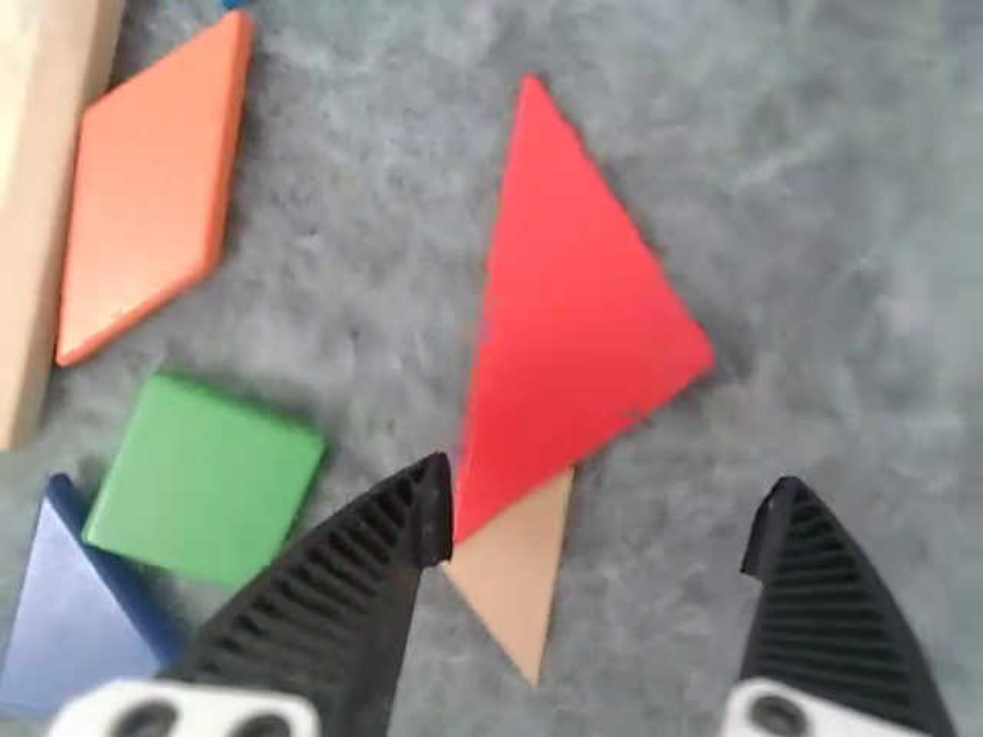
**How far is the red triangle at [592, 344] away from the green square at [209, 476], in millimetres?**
Approximately 81 mm.

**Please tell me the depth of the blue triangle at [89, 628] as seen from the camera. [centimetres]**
13.8 cm from the camera.

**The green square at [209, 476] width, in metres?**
Just about 0.035 m.

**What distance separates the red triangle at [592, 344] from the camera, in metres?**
Looks like 0.144 m.

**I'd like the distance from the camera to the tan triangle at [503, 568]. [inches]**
I'd estimate 5.8 in.

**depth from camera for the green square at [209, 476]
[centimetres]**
Somewhere near 13.6 cm.

